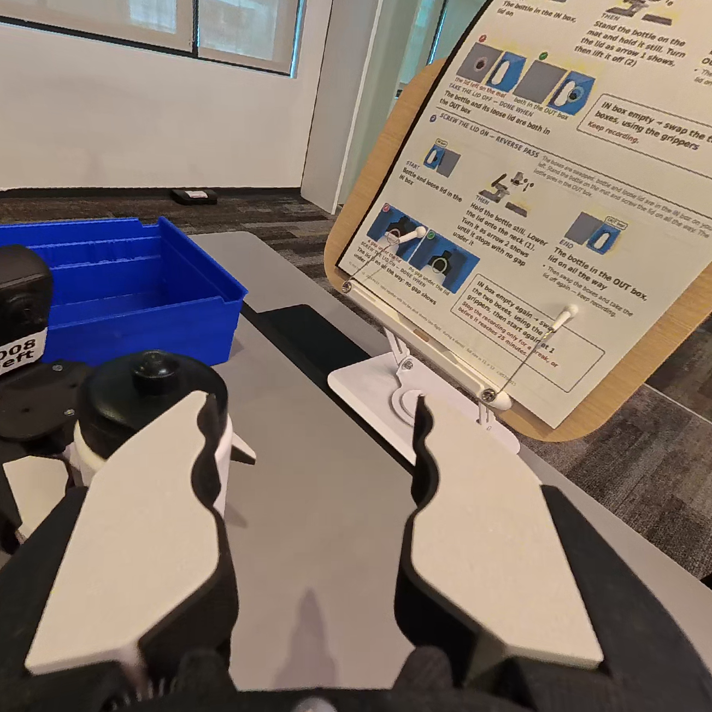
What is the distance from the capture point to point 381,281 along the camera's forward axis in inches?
18.74

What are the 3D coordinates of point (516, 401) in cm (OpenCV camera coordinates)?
(13.7, 4.3, 38.9)

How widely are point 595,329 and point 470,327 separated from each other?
97 mm

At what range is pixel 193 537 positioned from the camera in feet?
0.239

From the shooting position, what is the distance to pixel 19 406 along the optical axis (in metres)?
0.237

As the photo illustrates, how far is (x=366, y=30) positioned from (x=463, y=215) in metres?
3.219

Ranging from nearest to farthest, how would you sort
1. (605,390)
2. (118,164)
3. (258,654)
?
1. (258,654)
2. (605,390)
3. (118,164)

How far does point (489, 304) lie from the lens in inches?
16.22

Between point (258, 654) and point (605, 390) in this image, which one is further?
point (605, 390)

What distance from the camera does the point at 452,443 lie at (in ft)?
0.341

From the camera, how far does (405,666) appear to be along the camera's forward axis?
55mm

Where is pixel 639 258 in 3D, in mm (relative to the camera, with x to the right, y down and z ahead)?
(205, -66, 353)

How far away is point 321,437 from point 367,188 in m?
0.275

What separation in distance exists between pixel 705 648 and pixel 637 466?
1.717m

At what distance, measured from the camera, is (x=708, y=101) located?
35.0 cm

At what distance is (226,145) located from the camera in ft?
10.369

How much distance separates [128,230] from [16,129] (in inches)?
96.88

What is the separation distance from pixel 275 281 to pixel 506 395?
0.488m

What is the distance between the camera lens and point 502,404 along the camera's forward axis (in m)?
0.387

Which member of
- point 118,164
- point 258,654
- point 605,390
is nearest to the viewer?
point 258,654

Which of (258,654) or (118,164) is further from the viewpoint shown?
(118,164)

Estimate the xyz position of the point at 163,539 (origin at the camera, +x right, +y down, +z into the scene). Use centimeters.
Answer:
(-3.4, 3.3, 7.2)
